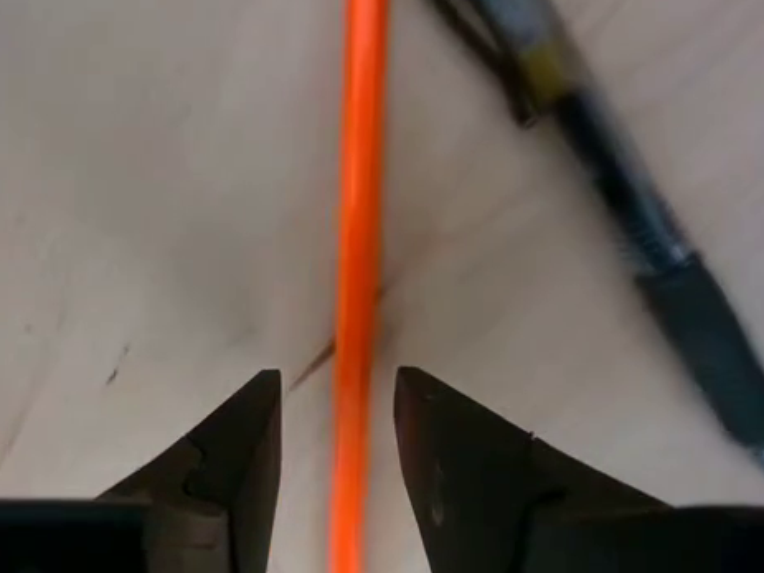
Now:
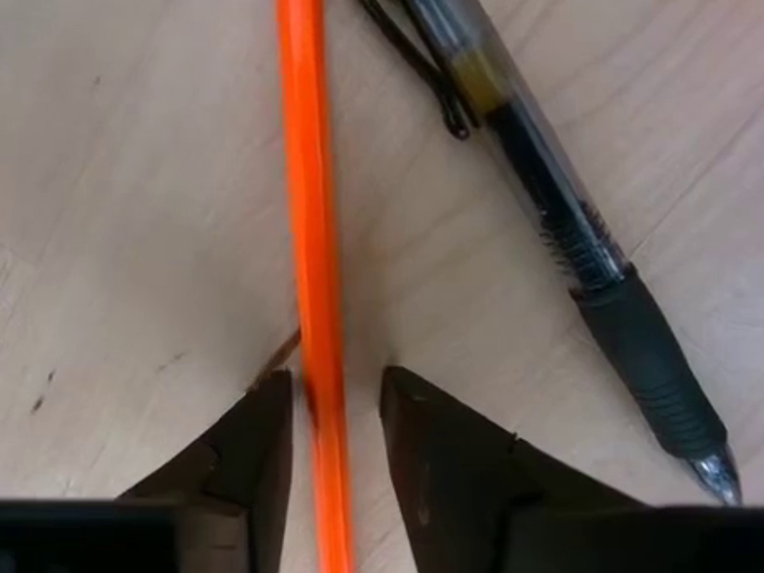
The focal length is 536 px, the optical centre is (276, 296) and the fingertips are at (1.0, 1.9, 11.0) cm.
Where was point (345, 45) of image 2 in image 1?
[414, 37]
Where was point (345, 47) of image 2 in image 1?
[414, 39]
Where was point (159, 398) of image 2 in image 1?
[221, 376]
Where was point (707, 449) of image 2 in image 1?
out of view
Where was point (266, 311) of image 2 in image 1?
[327, 294]
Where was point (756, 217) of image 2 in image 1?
out of view
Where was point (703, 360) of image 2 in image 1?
out of view
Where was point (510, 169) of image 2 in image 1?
[574, 156]
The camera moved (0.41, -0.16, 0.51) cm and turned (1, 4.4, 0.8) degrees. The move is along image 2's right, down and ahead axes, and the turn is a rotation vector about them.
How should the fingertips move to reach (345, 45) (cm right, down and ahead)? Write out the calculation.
Match in image 1: (414, 37)
Lens distortion: small
With the camera's turn undone = (414, 37) rotated by (-1, -4.4, -0.8) degrees = (366, 51)
Disparity in x = 366 − 345 = 21 px
Pixels from centre = 366 − 276 = 90 px
Depth = (focal length × move right − pixels from centre × move ahead) / disparity = (536 × 0.41 − 90 × 0.51) / 21 = (219.76 − 45.9) / 21 = 173.86 / 21 = 8.3 cm
Right of the camera = (x − centre x) × depth / focal length = (345 − 276) × 8.3 / 536 = 1.1 cm
Down from the camera = (y − centre y) × depth / focal length = (45 − 296) × 8.3 / 536 = -3.9 cm
Offset = (right, down, depth) − fingertips = (1.1, -3.9, 8.3) − (1.0, 1.9, 11.0) = (0.1, -5.8, -2.7) cm
Would the fingertips close on that exact spot? no
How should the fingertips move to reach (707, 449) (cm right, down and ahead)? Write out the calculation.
Match in image 1: out of view, so can't triangulate
Estimated depth ≈ 10.0 cm
Right of the camera = (x − centre x) × depth / focal length = (707 − 276) × 10.0 / 536 = 8.0 cm
Down from the camera = (y − centre y) × depth / focal length = (449 − 296) × 10.0 / 536 = 2.9 cm
Offset = (right, down, depth) − fingertips = (8.0, 2.9, 10.0) − (1.0, 1.9, 11.0) = (7.0, 1.0, -1.0) cm
Would the fingertips close on that exact spot? no
